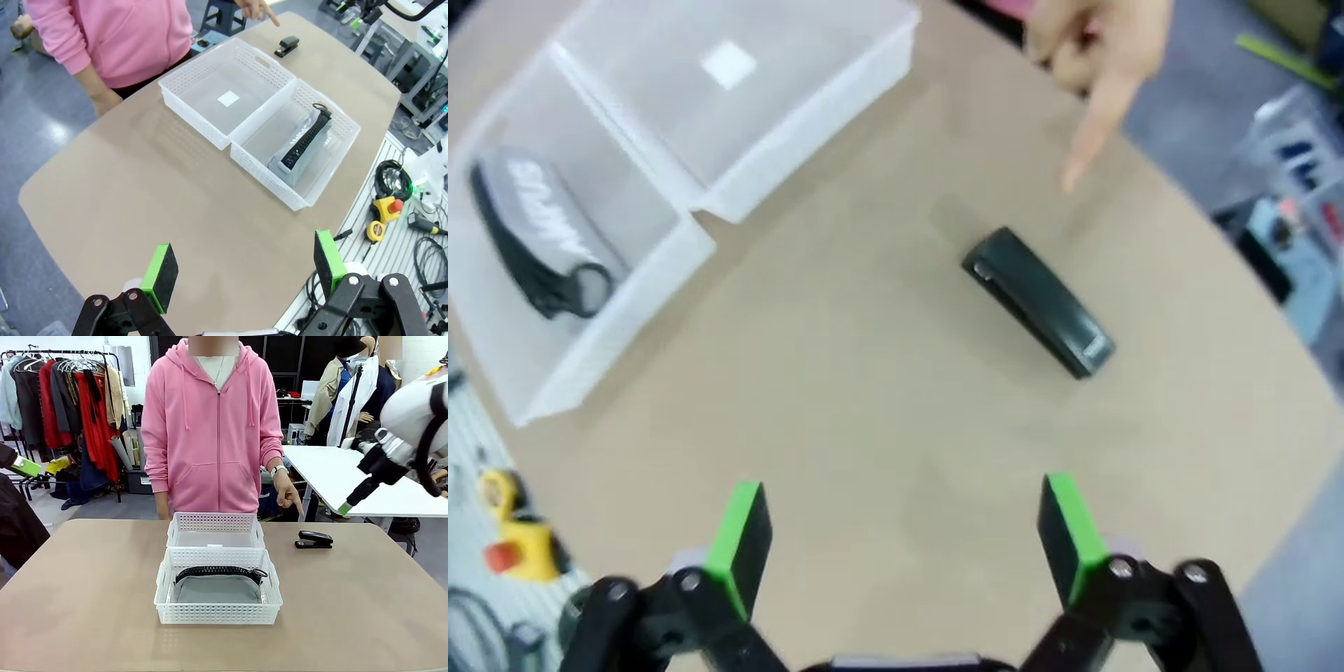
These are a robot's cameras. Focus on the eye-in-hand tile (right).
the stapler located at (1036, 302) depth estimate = 30.9 centimetres.
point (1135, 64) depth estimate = 20.8 centimetres.
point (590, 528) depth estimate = 37.0 centimetres.
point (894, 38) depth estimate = 30.4 centimetres.
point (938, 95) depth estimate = 37.4 centimetres.
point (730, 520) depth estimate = 11.9 centimetres.
